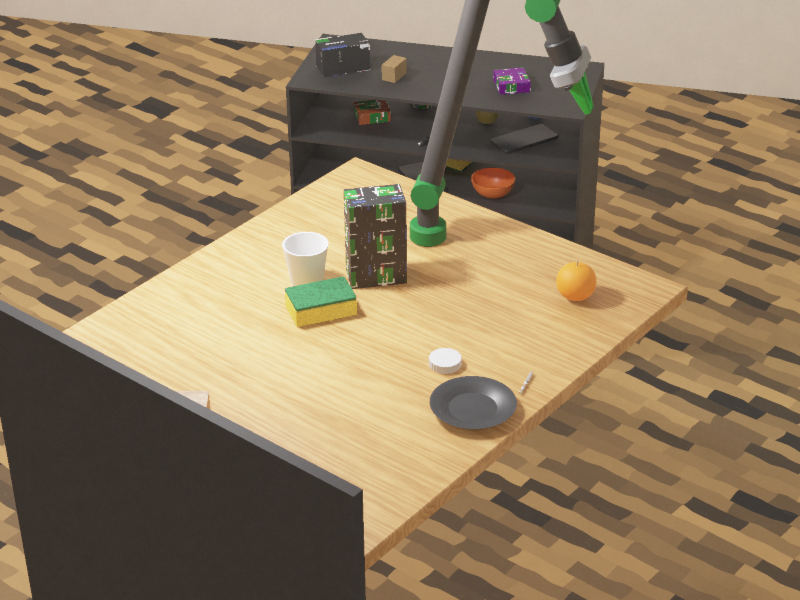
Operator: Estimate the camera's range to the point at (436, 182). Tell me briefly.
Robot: Looks like 3.07 m.
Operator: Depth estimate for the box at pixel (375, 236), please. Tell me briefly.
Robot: About 2.97 m.
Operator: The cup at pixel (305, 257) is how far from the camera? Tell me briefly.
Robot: 2.96 m or so.
